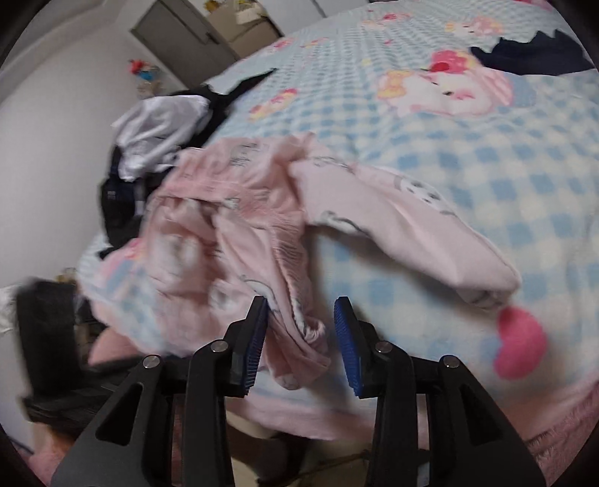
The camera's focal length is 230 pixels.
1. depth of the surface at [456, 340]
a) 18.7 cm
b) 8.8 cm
b
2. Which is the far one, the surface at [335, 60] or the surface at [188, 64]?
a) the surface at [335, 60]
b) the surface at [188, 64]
b
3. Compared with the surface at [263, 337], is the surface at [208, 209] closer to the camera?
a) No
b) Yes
a
